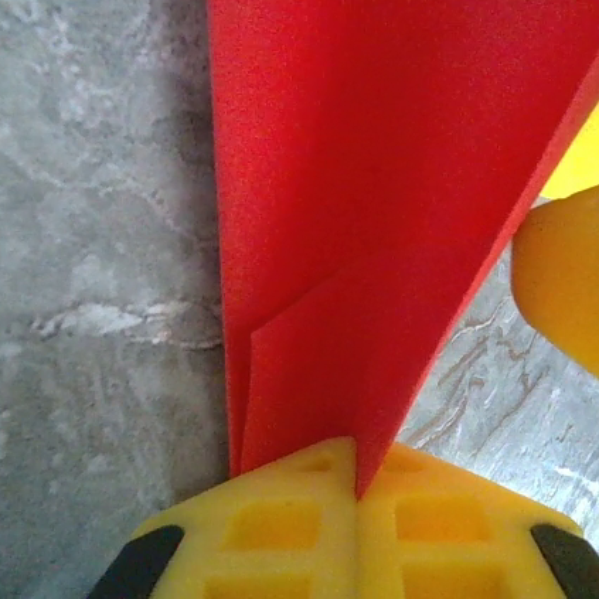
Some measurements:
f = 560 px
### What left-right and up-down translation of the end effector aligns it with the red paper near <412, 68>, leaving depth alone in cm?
right: 0.6cm and up: 6.4cm

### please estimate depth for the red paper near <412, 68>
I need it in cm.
6.4cm

